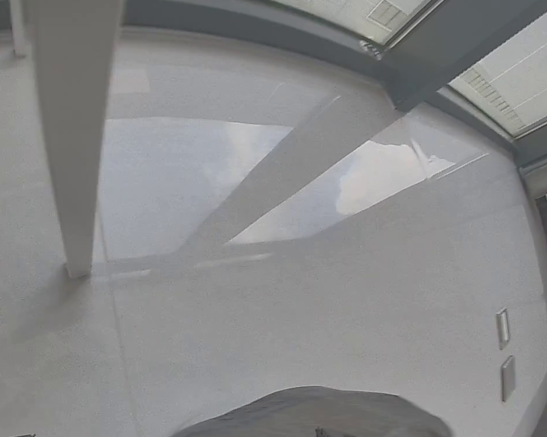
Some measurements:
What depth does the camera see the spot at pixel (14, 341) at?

8.3 inches

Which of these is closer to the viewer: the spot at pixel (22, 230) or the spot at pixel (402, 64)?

the spot at pixel (22, 230)

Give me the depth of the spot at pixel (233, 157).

18.2 inches

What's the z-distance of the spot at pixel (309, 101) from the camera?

25.0 inches

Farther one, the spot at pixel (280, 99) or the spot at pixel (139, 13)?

the spot at pixel (280, 99)

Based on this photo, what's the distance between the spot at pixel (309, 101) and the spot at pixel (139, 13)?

14.0 inches

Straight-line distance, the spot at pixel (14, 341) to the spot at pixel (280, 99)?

22.9 inches

